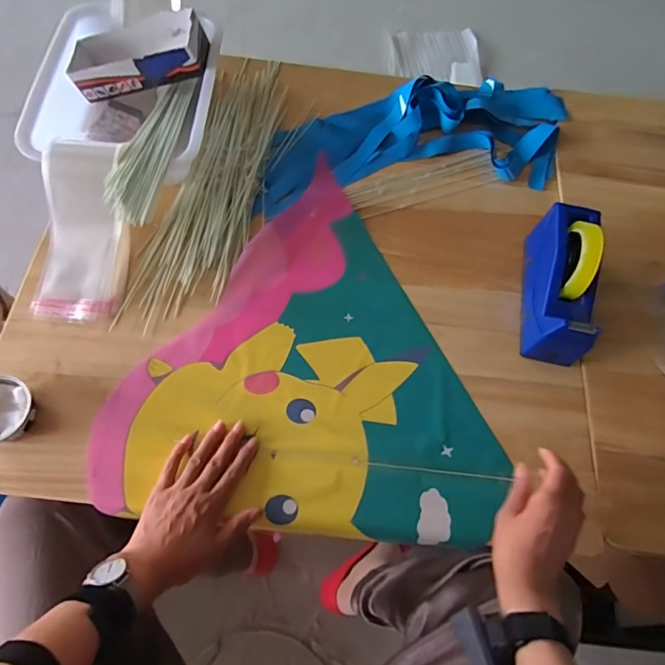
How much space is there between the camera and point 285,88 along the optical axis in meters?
0.833

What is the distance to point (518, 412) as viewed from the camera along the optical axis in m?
0.633

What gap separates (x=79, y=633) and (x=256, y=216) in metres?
0.543

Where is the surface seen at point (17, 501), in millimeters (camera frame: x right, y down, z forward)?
(-390, 209, 588)

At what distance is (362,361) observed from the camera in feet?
2.108

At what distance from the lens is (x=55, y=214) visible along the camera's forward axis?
0.656 metres

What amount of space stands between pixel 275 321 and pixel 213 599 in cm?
66.9

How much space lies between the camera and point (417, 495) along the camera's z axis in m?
0.580

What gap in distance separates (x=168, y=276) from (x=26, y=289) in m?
0.188

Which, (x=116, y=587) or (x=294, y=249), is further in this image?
(x=294, y=249)

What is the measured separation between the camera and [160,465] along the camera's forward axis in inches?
22.27

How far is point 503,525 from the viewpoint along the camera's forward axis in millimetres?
509

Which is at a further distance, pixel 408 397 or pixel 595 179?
pixel 595 179

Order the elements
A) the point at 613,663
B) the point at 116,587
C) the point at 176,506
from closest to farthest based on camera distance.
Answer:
the point at 116,587, the point at 176,506, the point at 613,663

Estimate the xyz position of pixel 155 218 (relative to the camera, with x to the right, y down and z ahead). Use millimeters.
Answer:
(-265, -170, 710)

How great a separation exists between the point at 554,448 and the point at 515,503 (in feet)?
0.466

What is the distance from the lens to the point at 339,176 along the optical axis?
0.767 meters

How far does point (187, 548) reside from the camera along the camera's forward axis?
0.497 meters

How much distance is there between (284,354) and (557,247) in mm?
388

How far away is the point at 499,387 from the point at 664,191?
483 mm

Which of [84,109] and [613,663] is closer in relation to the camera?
[84,109]

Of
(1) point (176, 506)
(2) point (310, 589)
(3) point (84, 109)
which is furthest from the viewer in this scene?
(2) point (310, 589)

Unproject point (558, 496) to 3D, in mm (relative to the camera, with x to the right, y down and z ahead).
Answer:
(236, 171, 497)
